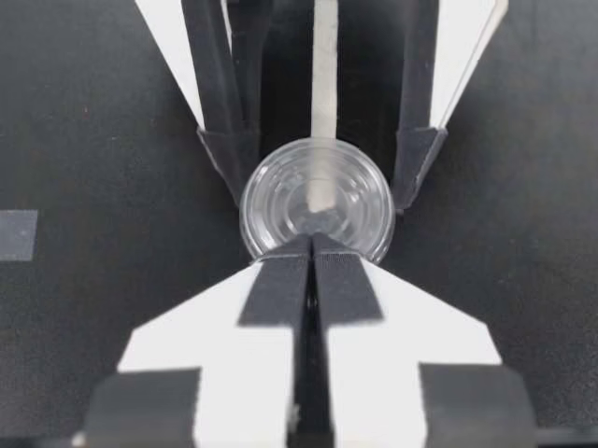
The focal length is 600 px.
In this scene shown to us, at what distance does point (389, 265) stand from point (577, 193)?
7.1 centimetres

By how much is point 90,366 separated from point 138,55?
114 mm

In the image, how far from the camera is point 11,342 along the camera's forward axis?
0.620 ft

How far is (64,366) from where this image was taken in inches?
7.34

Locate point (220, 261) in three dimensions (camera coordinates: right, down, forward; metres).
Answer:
(-0.032, 0.014, 0.197)

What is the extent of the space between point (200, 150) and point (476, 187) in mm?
97

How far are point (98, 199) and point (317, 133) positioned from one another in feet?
0.259

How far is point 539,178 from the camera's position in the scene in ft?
0.678

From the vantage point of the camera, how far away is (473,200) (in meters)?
0.204

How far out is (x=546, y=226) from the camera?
0.201 meters

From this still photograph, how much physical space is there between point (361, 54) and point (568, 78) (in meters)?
0.077

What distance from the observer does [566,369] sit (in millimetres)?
186

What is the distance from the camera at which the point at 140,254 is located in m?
0.198

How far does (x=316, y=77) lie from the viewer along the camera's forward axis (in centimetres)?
21.8

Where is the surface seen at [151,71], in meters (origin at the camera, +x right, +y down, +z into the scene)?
(-0.061, -0.056, 0.221)

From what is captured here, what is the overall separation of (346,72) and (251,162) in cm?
6.7

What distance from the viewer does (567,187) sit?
206 millimetres

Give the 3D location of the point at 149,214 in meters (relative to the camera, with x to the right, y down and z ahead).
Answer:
(-0.057, -0.002, 0.203)
